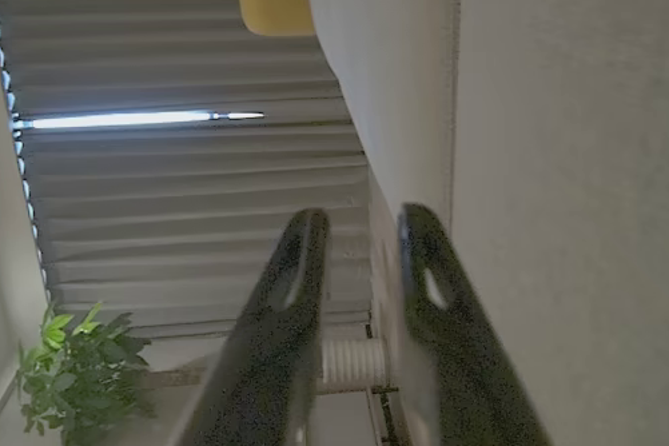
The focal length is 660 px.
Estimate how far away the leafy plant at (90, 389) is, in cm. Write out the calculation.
Real size ≈ 60.6 cm
Opposite edges: (21, 393), (144, 386)
Apparent size = √((144 − 21)² + (393 − 386)²) = 123 px
Depth = focal length × real size / apparent size = 660 × 60.6 / 123 = 325.2 cm
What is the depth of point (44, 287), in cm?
400.9
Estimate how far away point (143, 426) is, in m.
3.508
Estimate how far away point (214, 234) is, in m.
4.041
